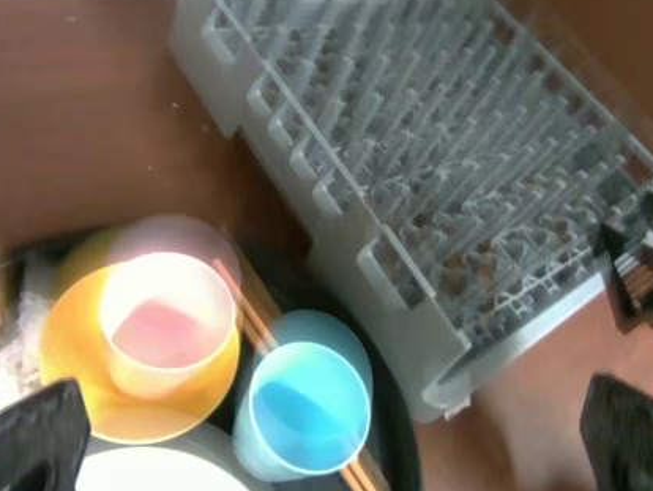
Give the distance from the end effector fingertips to the plate at (133, 420). A rough figure will do. Don't use digits.
Twenty-five centimetres.
